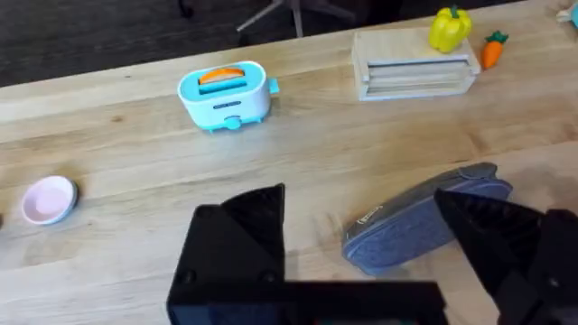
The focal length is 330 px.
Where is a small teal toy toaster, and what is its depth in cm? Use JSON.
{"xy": [226, 91], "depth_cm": 49.2}
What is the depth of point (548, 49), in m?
0.595
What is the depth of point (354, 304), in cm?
9.5
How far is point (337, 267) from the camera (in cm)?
46.4
